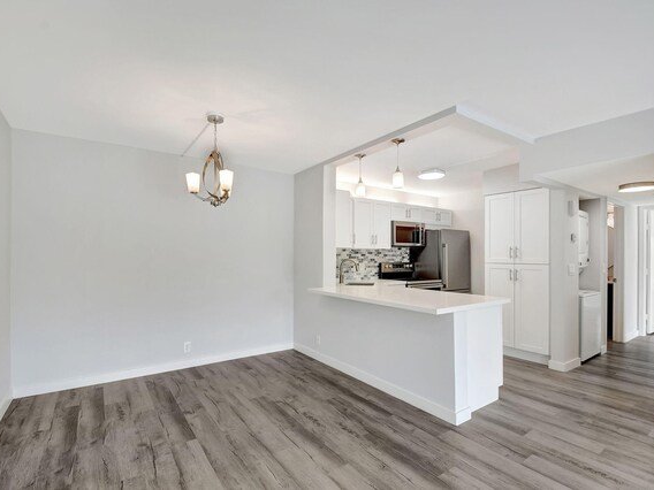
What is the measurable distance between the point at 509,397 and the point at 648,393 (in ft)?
4.38

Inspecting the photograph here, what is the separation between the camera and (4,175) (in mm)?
2877

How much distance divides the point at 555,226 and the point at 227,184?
3620mm

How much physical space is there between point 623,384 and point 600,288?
1.54 m

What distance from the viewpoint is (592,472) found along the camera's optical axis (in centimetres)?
210

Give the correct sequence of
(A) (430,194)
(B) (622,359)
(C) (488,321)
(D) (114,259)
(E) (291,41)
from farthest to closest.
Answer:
(A) (430,194) > (B) (622,359) > (D) (114,259) > (C) (488,321) > (E) (291,41)

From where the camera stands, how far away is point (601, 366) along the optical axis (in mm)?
4103

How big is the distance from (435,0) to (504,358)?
4.23 m

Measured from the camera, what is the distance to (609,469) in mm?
2119

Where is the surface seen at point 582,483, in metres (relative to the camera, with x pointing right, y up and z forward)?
(1.45, -1.36, 1.99)

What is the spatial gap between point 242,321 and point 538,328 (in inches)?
143

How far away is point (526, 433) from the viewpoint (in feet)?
8.35

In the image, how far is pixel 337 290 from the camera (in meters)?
3.79

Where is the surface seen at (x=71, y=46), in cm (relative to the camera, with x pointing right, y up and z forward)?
(-144, 112, 192)

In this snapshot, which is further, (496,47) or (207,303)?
(207,303)

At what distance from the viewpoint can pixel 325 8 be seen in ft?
5.38

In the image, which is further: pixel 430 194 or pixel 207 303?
pixel 430 194

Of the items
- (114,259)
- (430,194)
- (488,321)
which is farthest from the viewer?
(430,194)

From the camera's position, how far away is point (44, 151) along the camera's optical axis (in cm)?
325

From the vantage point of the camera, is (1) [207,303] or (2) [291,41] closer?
(2) [291,41]

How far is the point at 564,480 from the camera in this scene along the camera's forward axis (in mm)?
2015

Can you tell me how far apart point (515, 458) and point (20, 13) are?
372cm

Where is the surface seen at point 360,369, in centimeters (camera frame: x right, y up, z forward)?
(35, -130, 360)
